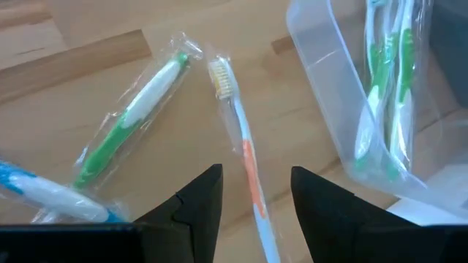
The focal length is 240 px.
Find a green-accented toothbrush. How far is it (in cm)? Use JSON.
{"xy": [143, 103], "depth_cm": 16.8}
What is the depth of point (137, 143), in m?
0.169
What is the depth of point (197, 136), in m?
0.180
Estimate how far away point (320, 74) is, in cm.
20.9
